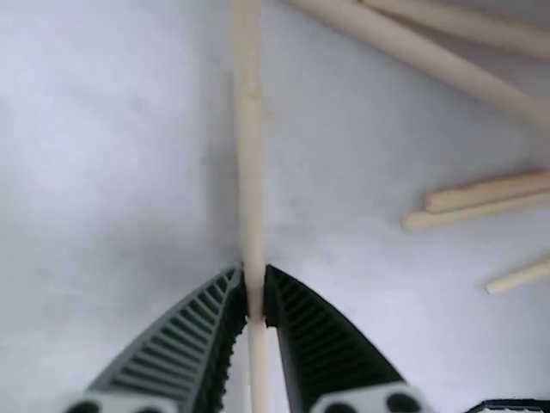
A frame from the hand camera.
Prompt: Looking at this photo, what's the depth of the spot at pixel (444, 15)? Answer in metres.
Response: 0.089 m

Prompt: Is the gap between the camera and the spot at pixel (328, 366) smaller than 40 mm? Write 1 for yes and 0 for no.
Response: 0

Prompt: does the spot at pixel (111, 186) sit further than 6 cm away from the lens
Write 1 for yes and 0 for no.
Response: 1

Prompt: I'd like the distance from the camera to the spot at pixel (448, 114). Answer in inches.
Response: 4.1 in

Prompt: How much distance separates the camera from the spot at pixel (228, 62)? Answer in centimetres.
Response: 8.8 cm

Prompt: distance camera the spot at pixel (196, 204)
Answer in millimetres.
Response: 110 mm

